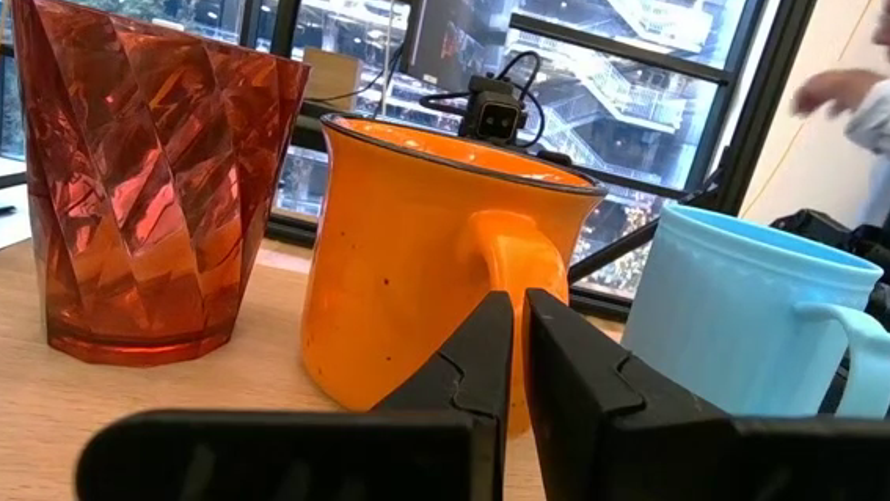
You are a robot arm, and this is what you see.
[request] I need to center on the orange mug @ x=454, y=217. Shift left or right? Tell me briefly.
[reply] Left, judging by the image.
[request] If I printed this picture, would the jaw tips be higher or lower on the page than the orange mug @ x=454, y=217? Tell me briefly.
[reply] The jaw tips are lower in the picture.
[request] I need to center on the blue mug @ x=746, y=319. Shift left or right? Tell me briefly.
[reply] Right, judging by the image.
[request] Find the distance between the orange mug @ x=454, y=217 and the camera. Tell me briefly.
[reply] About 0.149 meters.
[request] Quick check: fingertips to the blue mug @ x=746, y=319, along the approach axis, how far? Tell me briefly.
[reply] Roughly 0.066 meters ahead of the tips.
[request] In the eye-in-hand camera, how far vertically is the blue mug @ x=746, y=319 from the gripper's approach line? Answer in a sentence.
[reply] The blue mug @ x=746, y=319 is 0.041 meters down.
